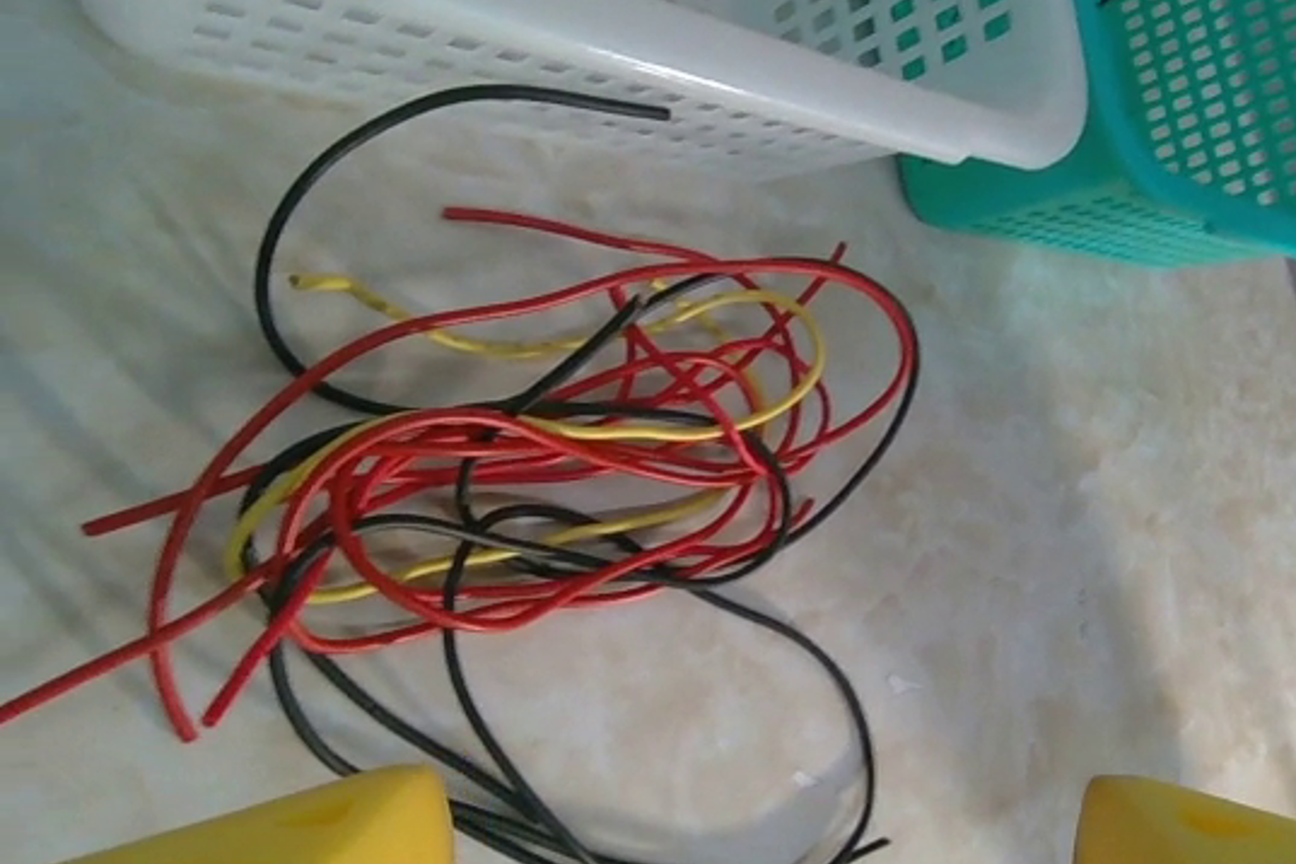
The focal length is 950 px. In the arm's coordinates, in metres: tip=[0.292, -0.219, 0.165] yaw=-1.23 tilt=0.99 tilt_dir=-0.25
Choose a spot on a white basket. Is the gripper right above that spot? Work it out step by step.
White basket: pixel (807, 25)
Spot straight below the gripper: (312, 793)
Offset right in the image ≈ 0.109 m
Offset up in the image ≈ 0.242 m
Image right, in the arm's axes = (cos(yaw), sin(yaw)) = (cos(-1.23), sin(-1.23)) = (0.334, -0.942)
Image up, in the arm's axes = (-sin(yaw), cos(yaw)) = (0.942, 0.334)
Move = offset right × image right + offset up × image up = 0.109 × (0.334, -0.942) + 0.242 × (0.942, 0.334) = (0.264, -0.022) m
New position = tip + move = (0.292, -0.219) + (0.264, -0.022) = (0.556, -0.241) m
Distance to move = √(0.264² + (-0.022)²) = 0.265 m
Lined up (within 0.02 m)? 0.265 ≥ 0.02, so no
